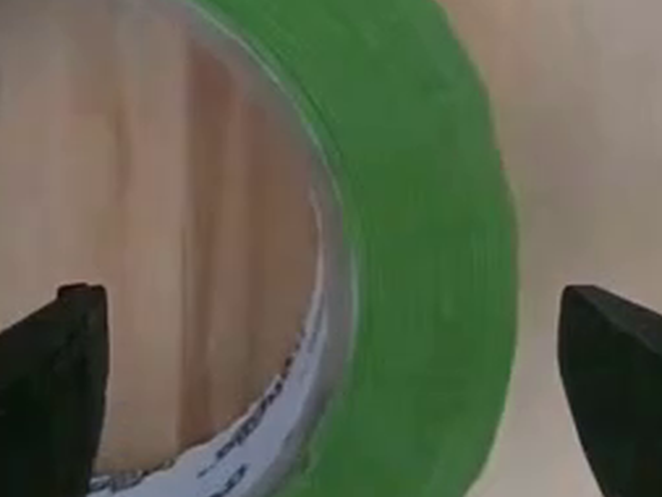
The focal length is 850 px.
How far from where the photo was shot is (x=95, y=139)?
11.6cm

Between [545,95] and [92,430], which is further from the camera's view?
[545,95]

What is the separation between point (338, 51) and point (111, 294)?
5.3 centimetres

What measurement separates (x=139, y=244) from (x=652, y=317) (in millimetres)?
67

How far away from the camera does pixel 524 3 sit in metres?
0.114

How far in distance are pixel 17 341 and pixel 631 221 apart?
8.4cm

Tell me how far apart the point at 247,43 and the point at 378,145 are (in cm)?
1.8

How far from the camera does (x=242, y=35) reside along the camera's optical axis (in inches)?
3.57

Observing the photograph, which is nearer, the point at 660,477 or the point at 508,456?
the point at 660,477

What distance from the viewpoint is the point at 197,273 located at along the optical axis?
122mm

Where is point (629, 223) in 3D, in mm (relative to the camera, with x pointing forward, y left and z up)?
(123, -42, 4)

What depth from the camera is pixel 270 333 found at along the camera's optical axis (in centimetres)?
12.5

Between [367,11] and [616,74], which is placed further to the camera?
[616,74]

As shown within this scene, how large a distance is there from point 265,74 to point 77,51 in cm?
3.5

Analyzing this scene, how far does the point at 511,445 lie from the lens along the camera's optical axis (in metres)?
0.132

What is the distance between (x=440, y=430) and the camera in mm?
104

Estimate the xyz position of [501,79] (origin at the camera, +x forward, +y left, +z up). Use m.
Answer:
(0.117, -0.023, 0.023)

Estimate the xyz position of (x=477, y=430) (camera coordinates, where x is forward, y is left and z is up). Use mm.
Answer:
(104, -17, -21)

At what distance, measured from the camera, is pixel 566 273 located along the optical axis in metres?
0.125

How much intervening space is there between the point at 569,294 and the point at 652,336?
0.018 meters

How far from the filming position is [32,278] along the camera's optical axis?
0.121 metres
